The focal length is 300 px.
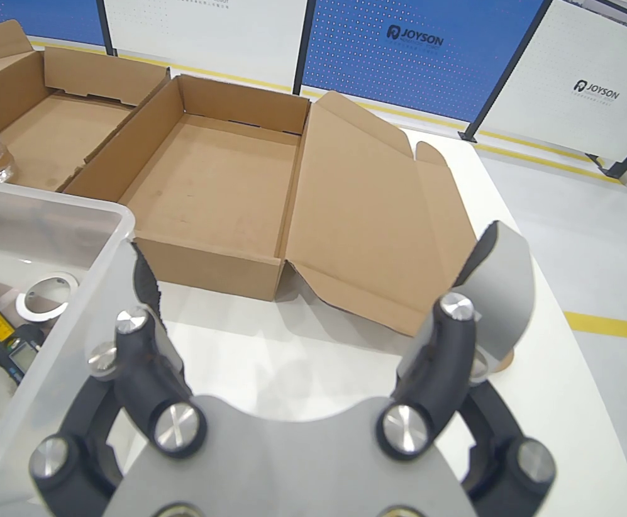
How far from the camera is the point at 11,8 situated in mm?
1761

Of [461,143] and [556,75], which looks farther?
[556,75]

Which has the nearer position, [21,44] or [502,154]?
[21,44]

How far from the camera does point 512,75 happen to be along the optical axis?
79.54 inches

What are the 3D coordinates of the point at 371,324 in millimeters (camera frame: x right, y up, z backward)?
(59, -66, -317)

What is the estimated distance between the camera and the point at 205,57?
206.6 centimetres

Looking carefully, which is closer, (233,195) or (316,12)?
(233,195)

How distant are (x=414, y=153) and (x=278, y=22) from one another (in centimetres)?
201.2

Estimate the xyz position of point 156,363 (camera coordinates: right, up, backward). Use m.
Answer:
(-0.037, -0.025, -0.071)

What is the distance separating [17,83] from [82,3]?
2.408m

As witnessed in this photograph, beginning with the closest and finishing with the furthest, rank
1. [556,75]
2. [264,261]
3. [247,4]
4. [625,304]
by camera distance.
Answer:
[264,261], [625,304], [247,4], [556,75]

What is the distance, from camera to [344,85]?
2189mm

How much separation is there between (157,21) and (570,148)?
3381 millimetres

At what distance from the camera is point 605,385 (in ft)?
4.025

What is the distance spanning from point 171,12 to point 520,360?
265.2cm

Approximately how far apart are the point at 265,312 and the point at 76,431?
233 mm

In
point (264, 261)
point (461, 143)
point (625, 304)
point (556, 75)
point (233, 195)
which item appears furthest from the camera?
point (556, 75)

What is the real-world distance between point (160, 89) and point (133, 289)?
431 mm

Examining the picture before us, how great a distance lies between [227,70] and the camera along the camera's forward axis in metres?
2.140

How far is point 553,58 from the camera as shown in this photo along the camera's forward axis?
6.236 feet

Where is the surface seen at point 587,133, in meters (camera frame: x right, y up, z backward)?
(2.181, 0.979, -2.297)

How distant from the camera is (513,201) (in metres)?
1.913

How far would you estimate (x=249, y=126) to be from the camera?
0.480 m
